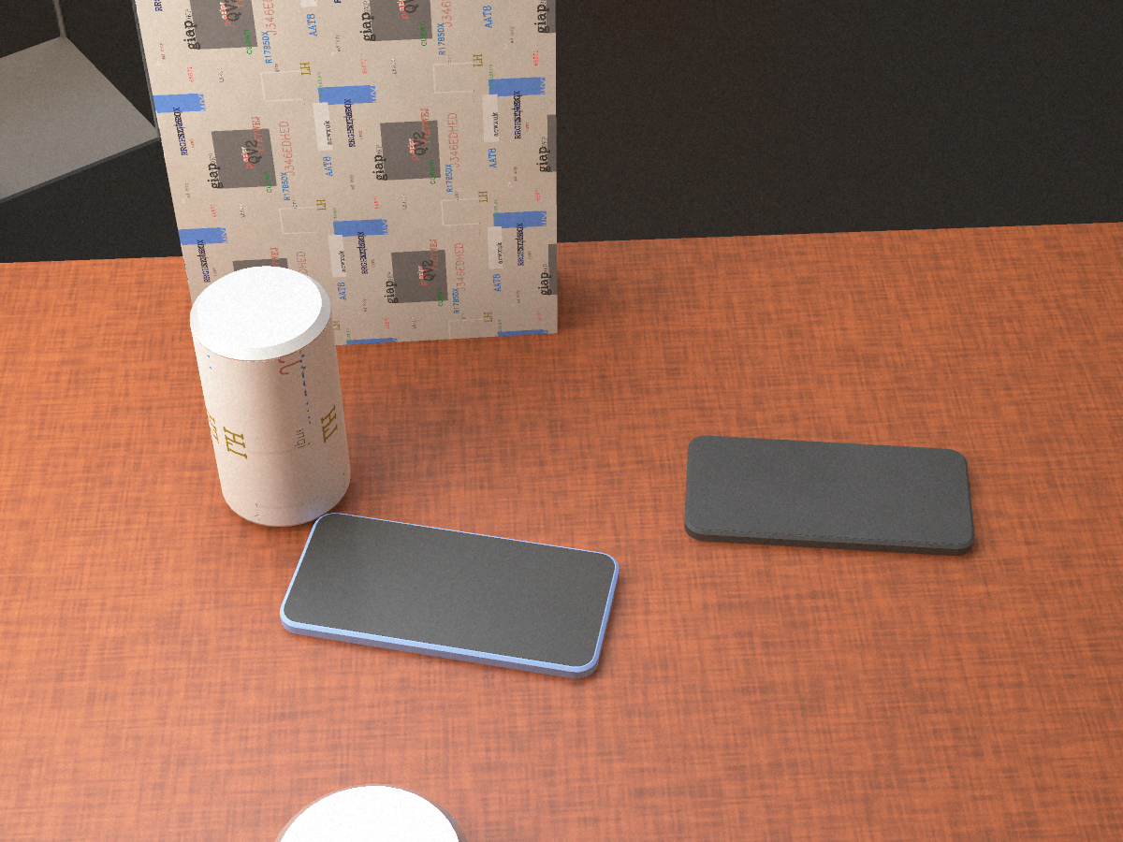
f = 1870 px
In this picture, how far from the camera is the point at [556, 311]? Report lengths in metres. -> 1.032m
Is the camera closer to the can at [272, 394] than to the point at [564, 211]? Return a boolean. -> True
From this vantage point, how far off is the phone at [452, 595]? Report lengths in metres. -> 0.900m
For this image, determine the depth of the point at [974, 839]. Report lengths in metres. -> 0.812m
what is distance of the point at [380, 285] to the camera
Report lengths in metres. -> 1.009m
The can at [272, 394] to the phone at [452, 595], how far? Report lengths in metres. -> 0.130m
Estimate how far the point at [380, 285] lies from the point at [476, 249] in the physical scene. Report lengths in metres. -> 0.057m
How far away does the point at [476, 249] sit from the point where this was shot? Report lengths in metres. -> 0.996m
